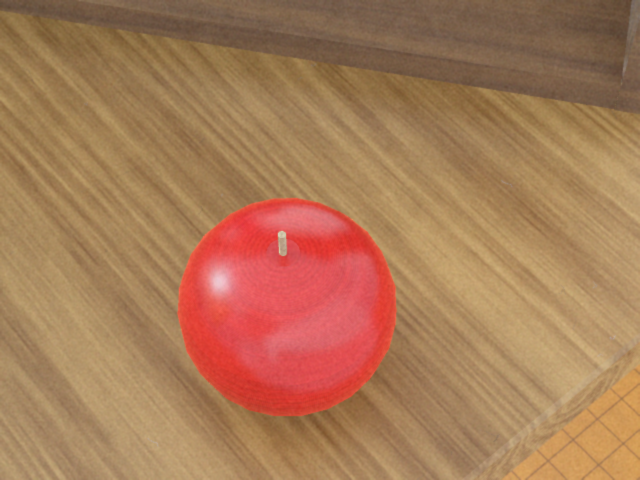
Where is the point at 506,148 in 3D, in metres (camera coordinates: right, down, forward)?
(0.073, -0.036, 0.503)

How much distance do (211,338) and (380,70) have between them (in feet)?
0.559

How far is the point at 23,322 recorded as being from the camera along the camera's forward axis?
18.26 inches

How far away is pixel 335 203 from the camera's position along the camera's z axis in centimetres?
49.0

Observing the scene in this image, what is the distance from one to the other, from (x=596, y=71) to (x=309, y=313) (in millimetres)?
183

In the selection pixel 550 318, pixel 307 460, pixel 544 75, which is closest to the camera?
pixel 307 460

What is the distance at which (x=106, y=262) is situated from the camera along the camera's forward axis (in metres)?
0.477

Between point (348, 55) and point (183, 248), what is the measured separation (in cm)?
10.9

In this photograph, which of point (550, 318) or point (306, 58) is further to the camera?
point (306, 58)

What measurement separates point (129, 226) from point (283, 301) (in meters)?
0.115

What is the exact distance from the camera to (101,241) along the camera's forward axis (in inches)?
18.99

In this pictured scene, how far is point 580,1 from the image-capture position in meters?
0.526

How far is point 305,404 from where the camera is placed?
0.408 meters

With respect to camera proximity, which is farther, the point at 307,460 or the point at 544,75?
the point at 544,75

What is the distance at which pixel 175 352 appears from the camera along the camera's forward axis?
1.495 ft

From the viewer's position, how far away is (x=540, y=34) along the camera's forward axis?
0.516m

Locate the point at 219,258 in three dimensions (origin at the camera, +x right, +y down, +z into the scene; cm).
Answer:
(-3.2, 0.6, 40.4)

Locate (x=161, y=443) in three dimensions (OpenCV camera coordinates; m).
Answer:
(-0.054, 0.069, 0.437)

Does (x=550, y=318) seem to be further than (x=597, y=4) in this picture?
No

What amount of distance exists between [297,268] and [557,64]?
0.557 ft

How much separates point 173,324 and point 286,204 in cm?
7.5

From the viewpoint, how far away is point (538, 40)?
51.4cm

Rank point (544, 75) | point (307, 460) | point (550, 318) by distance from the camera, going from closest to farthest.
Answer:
point (307, 460) < point (550, 318) < point (544, 75)
